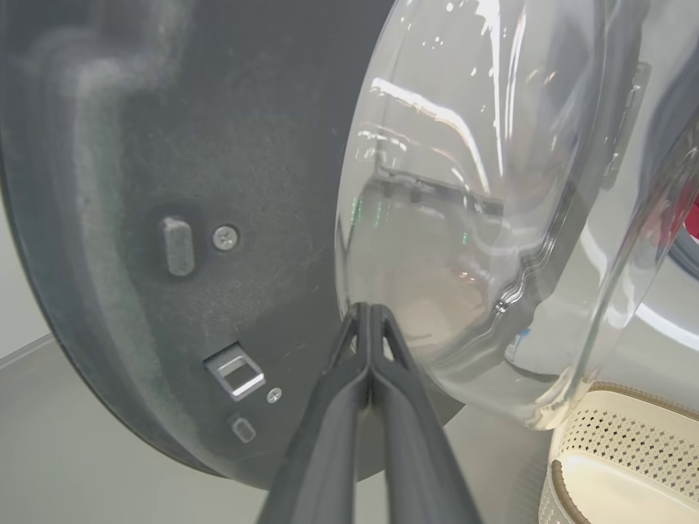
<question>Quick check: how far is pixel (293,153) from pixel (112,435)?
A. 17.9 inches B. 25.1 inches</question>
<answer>B. 25.1 inches</answer>
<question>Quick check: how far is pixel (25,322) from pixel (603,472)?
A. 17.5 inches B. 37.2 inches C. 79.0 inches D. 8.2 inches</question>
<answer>B. 37.2 inches</answer>
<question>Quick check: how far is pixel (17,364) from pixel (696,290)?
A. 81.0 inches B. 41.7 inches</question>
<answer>B. 41.7 inches</answer>
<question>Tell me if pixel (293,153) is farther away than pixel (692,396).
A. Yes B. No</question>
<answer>B. No</answer>
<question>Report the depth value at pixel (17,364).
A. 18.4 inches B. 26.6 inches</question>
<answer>B. 26.6 inches</answer>
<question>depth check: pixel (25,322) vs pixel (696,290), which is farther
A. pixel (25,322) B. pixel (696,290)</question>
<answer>A. pixel (25,322)</answer>
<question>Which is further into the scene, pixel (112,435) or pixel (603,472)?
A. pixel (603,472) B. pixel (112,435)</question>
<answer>B. pixel (112,435)</answer>
